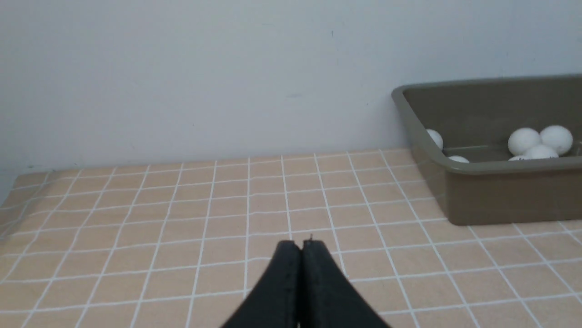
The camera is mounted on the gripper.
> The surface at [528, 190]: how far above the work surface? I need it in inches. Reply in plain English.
It's 2.2 inches up.
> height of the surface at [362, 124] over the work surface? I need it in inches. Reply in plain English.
It's 1.5 inches up.
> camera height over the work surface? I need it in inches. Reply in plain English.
The camera is at 11.4 inches.
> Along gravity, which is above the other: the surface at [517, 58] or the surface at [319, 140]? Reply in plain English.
It's the surface at [517, 58].
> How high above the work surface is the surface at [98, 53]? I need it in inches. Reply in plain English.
It's 6.4 inches up.
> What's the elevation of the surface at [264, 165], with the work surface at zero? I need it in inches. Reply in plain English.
Its height is 0.0 inches.
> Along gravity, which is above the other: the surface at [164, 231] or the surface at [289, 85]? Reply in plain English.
The surface at [289, 85] is higher.
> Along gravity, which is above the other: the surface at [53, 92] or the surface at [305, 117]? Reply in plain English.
It's the surface at [53, 92].
